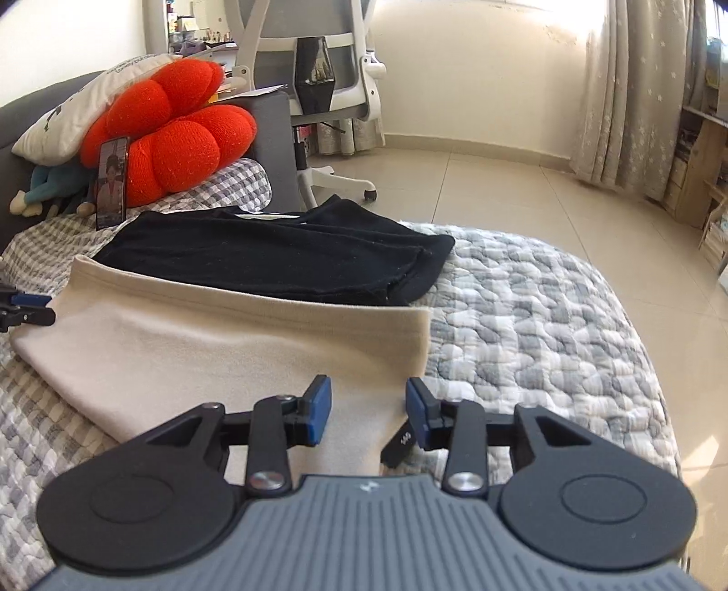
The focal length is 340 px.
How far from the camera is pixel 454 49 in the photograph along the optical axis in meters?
1.592

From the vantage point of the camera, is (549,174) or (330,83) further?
(549,174)

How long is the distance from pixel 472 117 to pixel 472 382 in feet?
6.971

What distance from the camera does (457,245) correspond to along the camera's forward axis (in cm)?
31.8

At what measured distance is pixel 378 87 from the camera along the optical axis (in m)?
1.870

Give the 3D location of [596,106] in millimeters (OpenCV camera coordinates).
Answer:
(1270, -1079, 1306)

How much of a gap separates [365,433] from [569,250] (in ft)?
4.037

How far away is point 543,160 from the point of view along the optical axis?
1.803m

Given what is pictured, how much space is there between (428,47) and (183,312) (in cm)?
216.5

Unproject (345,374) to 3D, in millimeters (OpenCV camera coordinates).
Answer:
(-11, 38, 173)

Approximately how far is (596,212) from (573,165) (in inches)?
19.91

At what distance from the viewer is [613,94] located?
1.204m

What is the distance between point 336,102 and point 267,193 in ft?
1.516

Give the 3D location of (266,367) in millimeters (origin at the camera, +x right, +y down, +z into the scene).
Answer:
(-55, 36, 179)

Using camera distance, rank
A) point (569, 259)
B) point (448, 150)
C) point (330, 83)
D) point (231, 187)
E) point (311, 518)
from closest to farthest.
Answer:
point (311, 518), point (569, 259), point (231, 187), point (330, 83), point (448, 150)

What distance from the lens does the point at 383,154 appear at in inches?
76.31

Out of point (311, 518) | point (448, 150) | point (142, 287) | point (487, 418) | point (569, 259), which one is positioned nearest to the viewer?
point (311, 518)

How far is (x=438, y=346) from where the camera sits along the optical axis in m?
0.221

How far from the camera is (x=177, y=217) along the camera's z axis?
1.207 ft

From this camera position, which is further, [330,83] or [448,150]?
[448,150]

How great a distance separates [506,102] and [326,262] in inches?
81.41

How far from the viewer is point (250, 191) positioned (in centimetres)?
68.7

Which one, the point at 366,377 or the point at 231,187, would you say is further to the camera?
the point at 231,187
